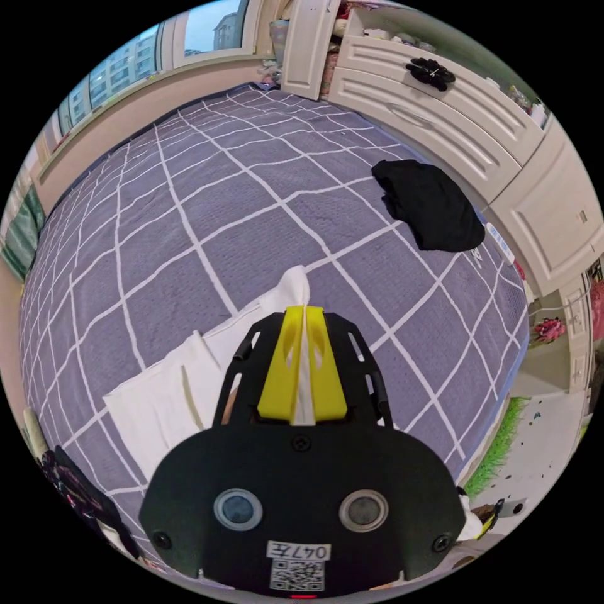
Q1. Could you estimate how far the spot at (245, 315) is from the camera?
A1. ~27.1 centimetres.

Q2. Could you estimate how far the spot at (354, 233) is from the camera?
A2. ~35.0 centimetres.

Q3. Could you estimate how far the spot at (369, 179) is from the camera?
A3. ~43.7 centimetres.

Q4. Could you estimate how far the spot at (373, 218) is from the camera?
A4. ~37.4 centimetres.

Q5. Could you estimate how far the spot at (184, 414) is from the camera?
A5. ~19.7 centimetres.

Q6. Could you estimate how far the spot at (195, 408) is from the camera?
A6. ~20.6 centimetres.

